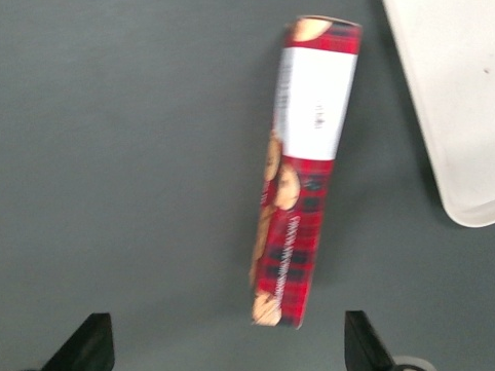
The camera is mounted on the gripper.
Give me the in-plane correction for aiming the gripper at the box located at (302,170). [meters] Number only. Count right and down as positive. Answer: (+0.046, -0.043)
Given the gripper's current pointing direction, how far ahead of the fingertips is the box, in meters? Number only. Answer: 0.122
